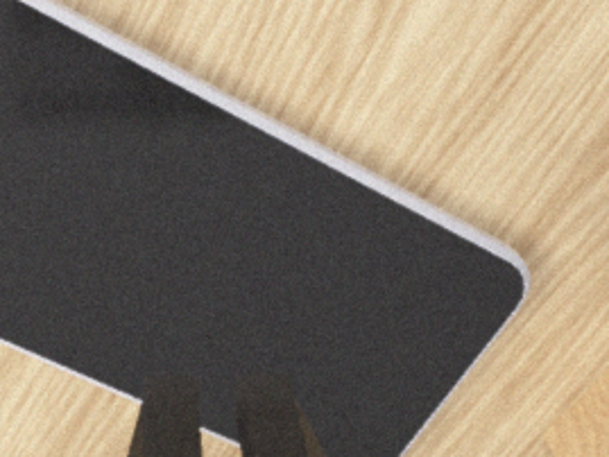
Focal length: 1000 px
Q1. Tell me how far it is between the spot at pixel (132, 98) and the phone at (141, 220). No need to be exact.
A1. 28 millimeters

Q2. How far do you reckon the spot at pixel (494, 236) is from the spot at pixel (127, 109)? No need to be exact.
A2. 94 millimeters

Q3. quick q: the phone at (141, 220) under 180 millimeters from the cam?
A3. Nope

Q4. More than 500 millimeters between the camera and the spot at pixel (227, 41)?
A4. Nope

